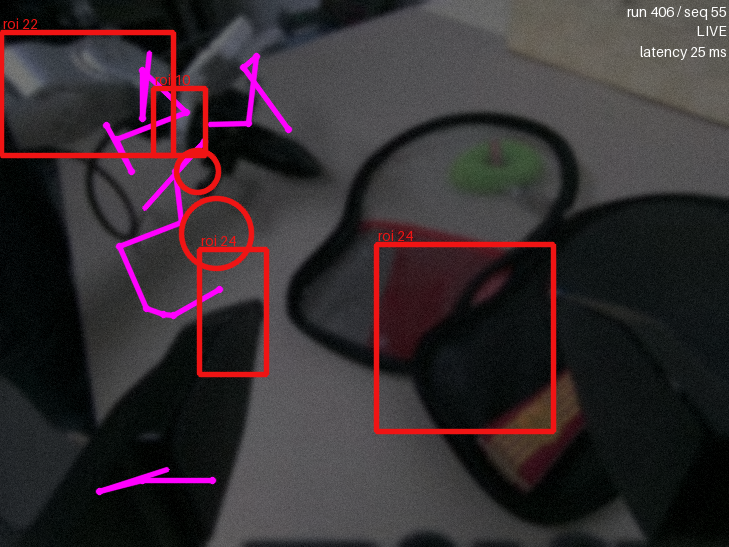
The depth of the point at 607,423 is 8.2 cm.
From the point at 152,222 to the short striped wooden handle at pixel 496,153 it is 30.7 cm.
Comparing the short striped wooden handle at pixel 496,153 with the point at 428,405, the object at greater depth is the short striped wooden handle at pixel 496,153.
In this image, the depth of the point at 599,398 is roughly 8.5 cm.
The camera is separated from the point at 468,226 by 34.2 cm.
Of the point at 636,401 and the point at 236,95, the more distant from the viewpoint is the point at 236,95.
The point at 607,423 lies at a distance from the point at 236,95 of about 36.5 cm.
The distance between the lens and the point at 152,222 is 39.9 cm.
